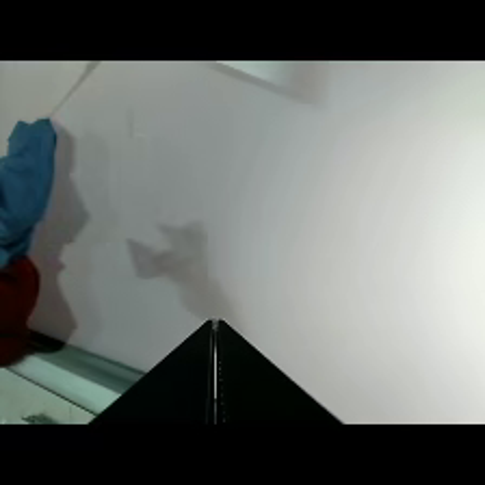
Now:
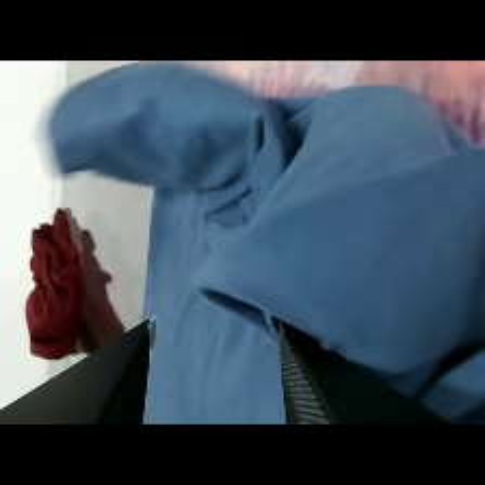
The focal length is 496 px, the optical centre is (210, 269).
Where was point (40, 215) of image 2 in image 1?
out of view
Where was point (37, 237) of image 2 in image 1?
out of view
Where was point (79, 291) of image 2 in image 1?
[32, 272]
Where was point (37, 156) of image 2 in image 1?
out of view
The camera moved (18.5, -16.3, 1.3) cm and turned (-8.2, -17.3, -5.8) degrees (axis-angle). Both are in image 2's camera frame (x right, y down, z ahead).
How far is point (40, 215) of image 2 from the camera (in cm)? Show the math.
Same point in image 1: out of view, so can't triangulate
Estimated depth ≈ 107.3 cm
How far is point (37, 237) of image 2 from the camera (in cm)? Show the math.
Same point in image 1: out of view, so can't triangulate
Estimated depth ≈ 96.1 cm
